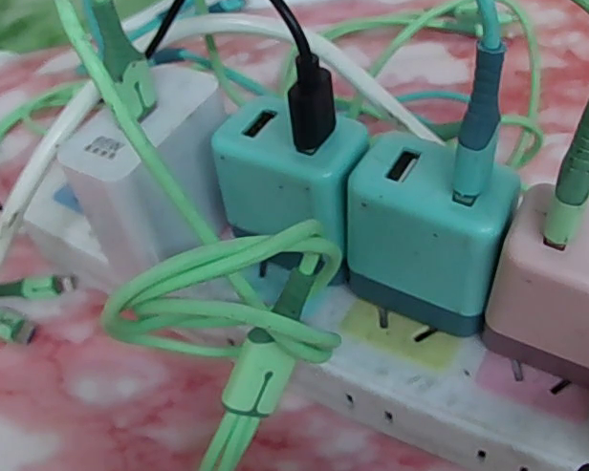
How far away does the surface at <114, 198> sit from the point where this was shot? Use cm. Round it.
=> 17 centimetres
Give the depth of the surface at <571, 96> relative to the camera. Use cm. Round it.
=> 29 centimetres
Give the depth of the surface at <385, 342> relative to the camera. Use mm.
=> 179 millimetres
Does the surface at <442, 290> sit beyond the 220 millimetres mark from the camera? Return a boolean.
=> False
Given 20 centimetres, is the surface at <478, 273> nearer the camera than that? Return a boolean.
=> True
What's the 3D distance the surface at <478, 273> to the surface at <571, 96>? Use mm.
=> 181 millimetres
